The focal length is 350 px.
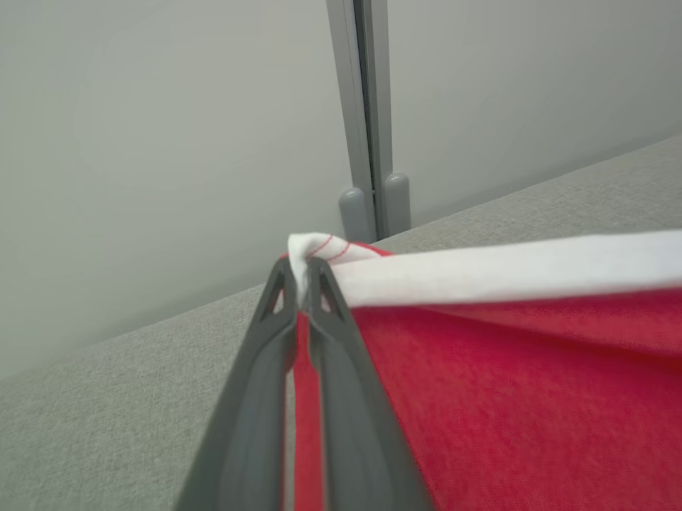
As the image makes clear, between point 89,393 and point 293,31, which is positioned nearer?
point 89,393

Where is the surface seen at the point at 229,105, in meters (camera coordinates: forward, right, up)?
(0.384, -0.128, 0.173)

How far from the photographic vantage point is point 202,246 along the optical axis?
491mm

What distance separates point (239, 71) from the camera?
36.6 centimetres

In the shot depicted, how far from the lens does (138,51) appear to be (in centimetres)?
32.3

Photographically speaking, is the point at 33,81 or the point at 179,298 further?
the point at 179,298

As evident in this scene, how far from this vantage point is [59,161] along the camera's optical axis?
1.182 feet

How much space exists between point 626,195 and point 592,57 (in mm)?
359

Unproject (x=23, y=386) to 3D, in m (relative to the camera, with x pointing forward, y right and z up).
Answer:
(0.220, -0.220, -0.092)

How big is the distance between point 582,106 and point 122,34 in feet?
2.036

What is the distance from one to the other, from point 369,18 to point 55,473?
1.570 feet

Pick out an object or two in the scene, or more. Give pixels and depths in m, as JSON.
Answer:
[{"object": "grey post", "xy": [365, 106], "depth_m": 0.451}]

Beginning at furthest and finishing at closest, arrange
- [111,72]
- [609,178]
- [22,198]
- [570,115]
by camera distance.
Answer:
[570,115] → [22,198] → [111,72] → [609,178]

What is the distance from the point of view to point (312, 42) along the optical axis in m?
0.373

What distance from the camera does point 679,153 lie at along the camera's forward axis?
0.941ft

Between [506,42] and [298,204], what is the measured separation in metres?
0.341

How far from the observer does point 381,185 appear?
53.2 centimetres

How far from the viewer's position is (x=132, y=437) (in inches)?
6.90
